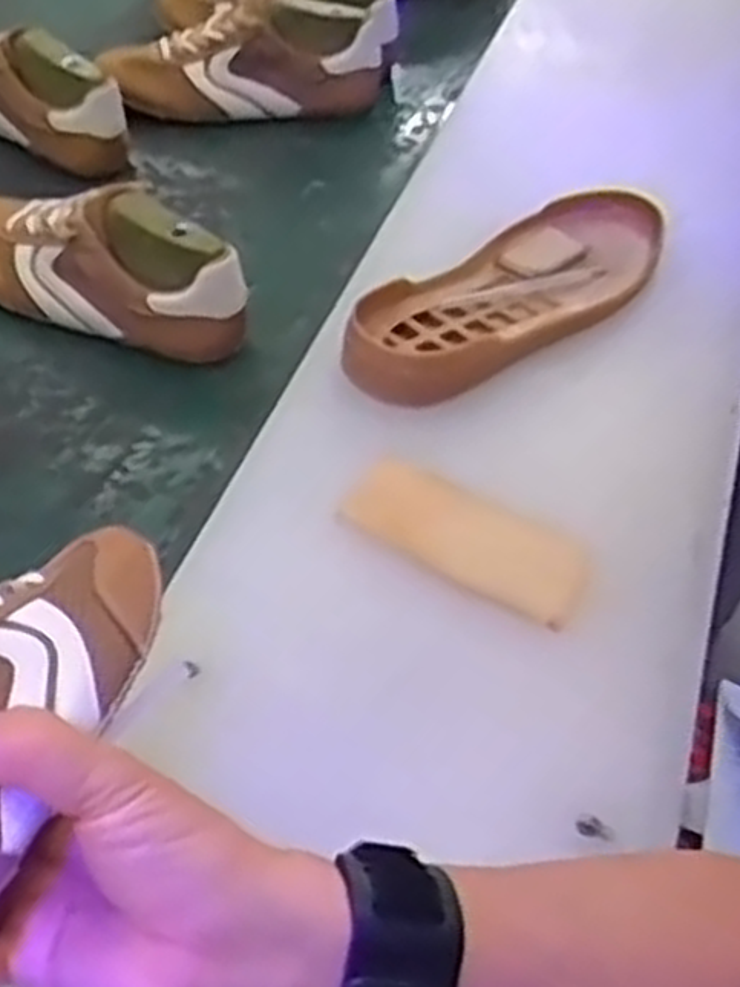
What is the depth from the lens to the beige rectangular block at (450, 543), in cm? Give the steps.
Edge pixels: (354, 485), (583, 592)
True span parallel to the image plane ≈ 12.6 cm
Span in the image = sqrt((583 - 354)^2 + (592 - 485)^2) = 253 px
Focal length ≈ 1170 px
Depth = focal length * true span / span in the image = 1170 * 12.6 / 253 = 58.3 cm
